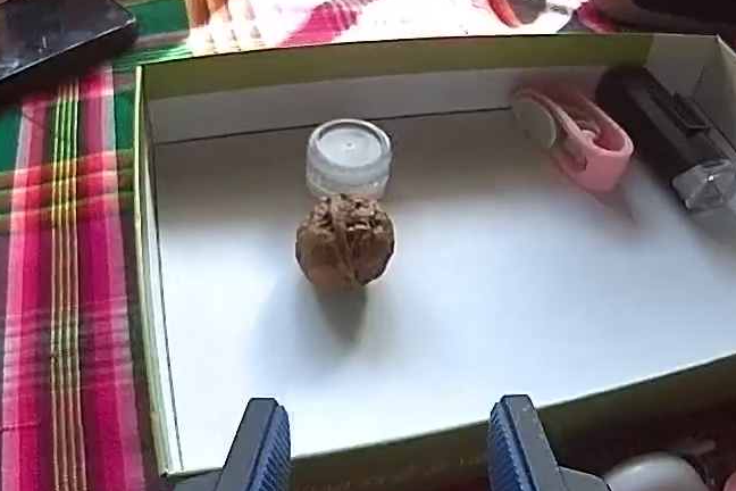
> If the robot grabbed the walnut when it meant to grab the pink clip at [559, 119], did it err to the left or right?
Left
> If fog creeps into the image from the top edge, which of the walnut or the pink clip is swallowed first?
The pink clip
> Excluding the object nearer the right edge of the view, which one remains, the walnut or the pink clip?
The walnut
